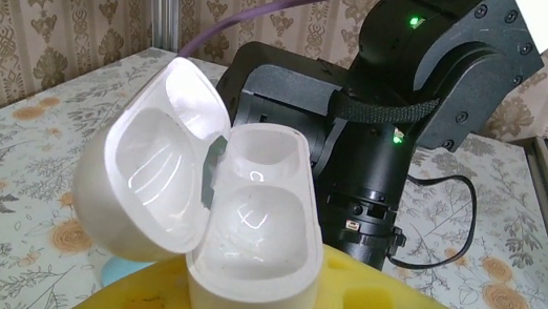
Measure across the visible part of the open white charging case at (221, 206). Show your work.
Physical size ≈ 3.9 cm
Edge pixels: (116, 120), (316, 284)
Size in the image = √((316 − 116)² + (284 − 120)²) = 259 px
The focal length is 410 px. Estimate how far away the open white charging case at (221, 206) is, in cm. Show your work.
Depth = focal length × physical size / size in the image = 410 × 3.9 / 259 = 6.2 cm
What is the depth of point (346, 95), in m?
0.205
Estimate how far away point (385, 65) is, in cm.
22.4
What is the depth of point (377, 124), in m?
0.233
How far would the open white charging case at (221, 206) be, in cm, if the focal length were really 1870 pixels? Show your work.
Depth = focal length × physical size / size in the image = 1870 × 3.9 / 259 = 28.2 cm
